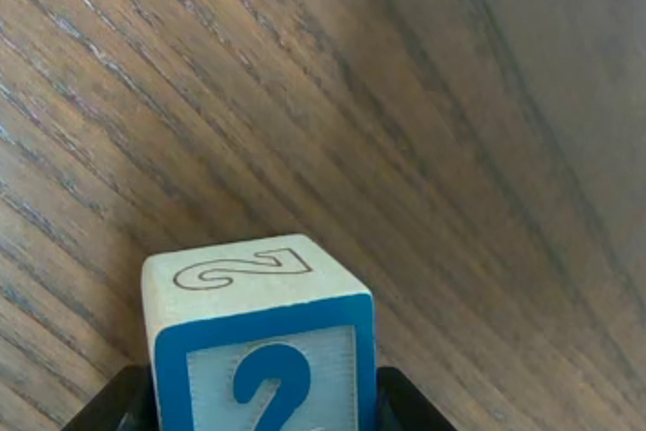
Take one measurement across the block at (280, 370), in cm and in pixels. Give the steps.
Real span ≈ 3.0 cm
Edges: (155, 389), (374, 357)
Span in pixels = √((374 − 155)² + (389 − 357)²) = 221 px
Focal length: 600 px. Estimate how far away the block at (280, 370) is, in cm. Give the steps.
Depth = focal length × real span ÷ span in pixels = 600 × 3.0 ÷ 221 = 8.1 cm
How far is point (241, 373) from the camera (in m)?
0.079
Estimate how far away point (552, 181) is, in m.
0.123
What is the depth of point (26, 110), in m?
0.093
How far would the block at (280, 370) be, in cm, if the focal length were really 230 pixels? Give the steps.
Depth = focal length × real span ÷ span in pixels = 230 × 3.0 ÷ 221 = 3.1 cm
